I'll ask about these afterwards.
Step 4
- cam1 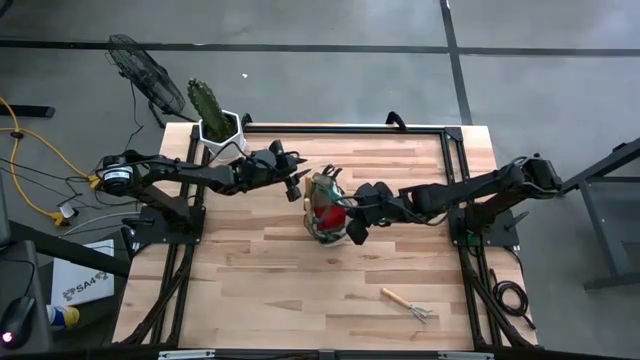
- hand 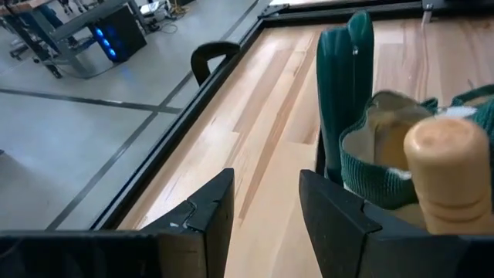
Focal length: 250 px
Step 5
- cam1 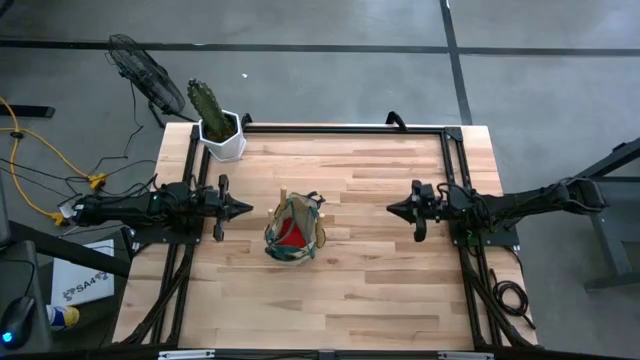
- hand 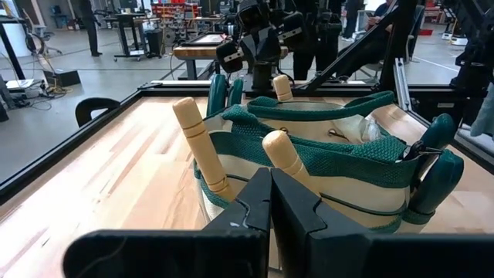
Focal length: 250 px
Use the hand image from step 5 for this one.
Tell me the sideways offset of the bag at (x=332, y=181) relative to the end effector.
4.8 cm to the right.

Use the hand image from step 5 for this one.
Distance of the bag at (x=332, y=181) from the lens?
17.4 cm.

